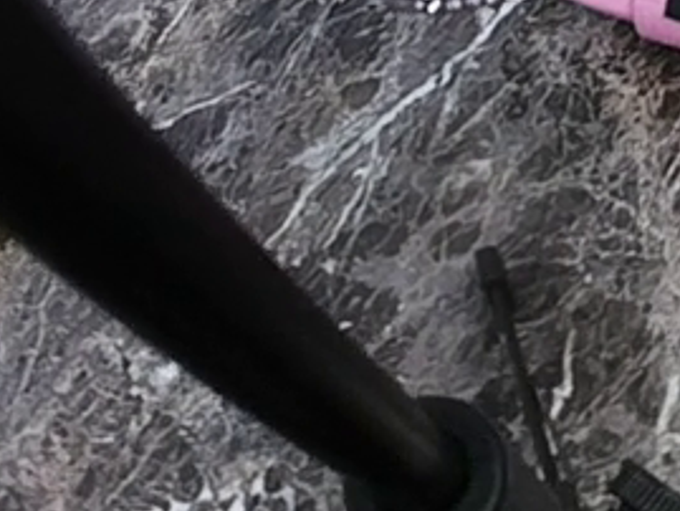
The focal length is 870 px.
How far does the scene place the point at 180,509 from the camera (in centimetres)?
28.6

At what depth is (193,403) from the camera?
30.4 cm

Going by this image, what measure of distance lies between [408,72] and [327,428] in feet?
0.929

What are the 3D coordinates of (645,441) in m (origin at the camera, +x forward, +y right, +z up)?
(0.233, 0.085, -0.054)

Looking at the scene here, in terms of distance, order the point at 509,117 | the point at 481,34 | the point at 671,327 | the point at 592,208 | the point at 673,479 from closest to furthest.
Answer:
the point at 673,479, the point at 671,327, the point at 592,208, the point at 509,117, the point at 481,34

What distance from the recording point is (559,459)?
0.791 feet

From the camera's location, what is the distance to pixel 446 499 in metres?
0.088

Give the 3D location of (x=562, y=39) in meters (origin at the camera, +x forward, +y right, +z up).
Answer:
(0.314, 0.084, 0.082)

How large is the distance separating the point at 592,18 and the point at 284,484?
8.03 inches

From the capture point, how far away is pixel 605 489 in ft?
0.759

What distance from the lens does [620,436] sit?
0.776 ft

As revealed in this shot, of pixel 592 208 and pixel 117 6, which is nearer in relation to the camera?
pixel 592 208

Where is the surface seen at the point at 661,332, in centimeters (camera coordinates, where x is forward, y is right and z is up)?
(24.5, 9.5, -2.4)

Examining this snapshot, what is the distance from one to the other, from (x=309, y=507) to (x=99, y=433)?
3.73 inches

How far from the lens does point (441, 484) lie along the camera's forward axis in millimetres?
86

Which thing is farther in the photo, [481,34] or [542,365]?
[481,34]

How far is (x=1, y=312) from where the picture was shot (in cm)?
37.1

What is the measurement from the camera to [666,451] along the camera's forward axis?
229 mm

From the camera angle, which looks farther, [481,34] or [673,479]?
[481,34]

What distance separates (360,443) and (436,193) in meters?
0.235

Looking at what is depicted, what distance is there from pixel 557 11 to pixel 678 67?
58mm

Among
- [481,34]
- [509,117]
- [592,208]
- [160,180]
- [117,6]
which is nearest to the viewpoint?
[160,180]
